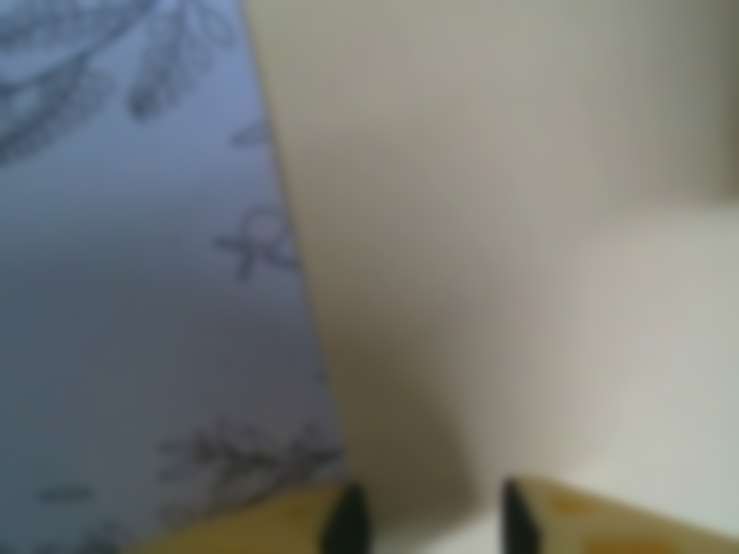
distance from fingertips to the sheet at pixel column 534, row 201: 5 cm
